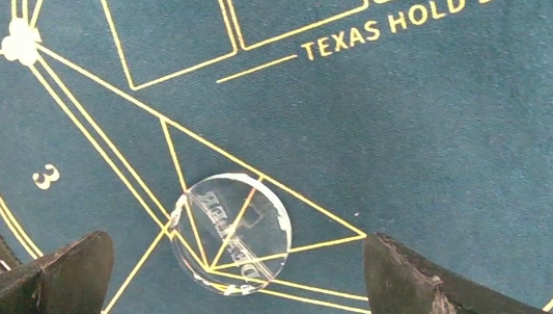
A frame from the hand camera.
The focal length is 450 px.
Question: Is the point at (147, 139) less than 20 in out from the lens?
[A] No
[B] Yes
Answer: B

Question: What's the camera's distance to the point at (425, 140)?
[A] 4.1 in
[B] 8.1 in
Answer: B

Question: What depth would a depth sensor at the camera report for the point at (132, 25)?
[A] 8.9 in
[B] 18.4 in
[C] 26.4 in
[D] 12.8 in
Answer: A

